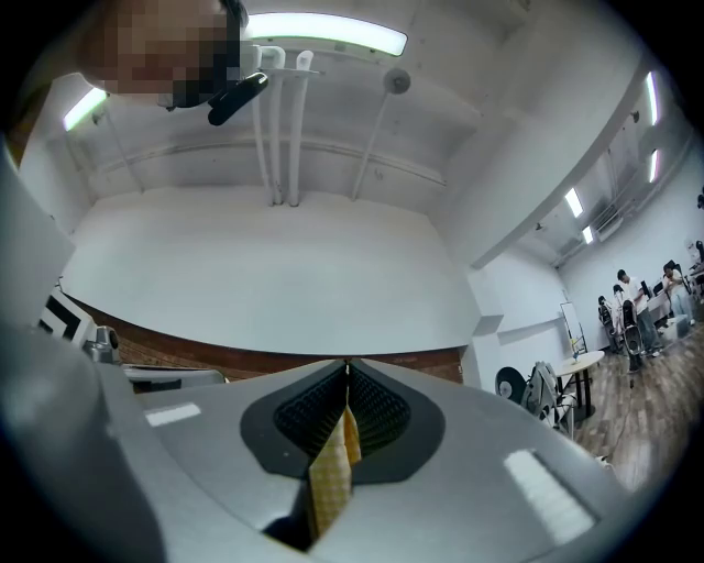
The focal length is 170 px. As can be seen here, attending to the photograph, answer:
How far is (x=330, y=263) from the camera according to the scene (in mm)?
1337

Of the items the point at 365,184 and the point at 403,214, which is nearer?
the point at 365,184

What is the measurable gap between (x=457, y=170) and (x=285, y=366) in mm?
2518

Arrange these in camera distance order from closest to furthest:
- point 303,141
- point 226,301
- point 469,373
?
point 226,301 → point 469,373 → point 303,141

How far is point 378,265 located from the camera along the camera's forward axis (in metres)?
1.45

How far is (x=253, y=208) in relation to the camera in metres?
1.44

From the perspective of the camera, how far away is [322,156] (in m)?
1.44

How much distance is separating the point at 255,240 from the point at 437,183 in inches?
80.19

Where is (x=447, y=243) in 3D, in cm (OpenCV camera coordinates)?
(113.0, -40.4, 175.9)

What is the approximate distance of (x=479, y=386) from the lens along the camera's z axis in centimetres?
105.5

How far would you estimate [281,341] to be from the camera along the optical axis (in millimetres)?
972

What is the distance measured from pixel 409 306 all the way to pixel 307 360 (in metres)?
0.89

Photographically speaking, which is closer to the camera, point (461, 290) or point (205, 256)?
point (205, 256)

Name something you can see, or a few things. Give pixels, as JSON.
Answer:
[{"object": "fabric", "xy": [328, 474]}]

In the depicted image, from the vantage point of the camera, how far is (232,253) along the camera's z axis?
45.84 inches

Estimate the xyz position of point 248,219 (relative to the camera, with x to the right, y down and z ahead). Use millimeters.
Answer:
(-948, -546, 1357)

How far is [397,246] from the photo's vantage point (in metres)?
1.62

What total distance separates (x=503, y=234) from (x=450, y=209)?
0.74 m
